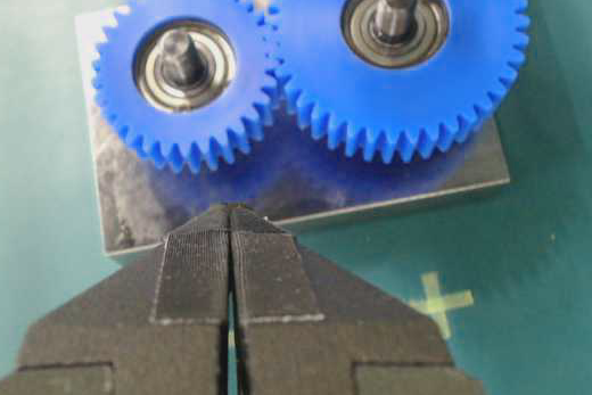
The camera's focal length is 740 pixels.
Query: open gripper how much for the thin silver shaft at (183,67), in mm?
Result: 12
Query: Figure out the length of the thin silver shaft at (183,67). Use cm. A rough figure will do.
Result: 2
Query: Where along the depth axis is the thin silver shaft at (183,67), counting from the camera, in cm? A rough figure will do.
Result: 23
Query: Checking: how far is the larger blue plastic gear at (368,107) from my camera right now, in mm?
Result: 230
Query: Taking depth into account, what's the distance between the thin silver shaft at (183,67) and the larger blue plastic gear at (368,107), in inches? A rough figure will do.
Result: 2
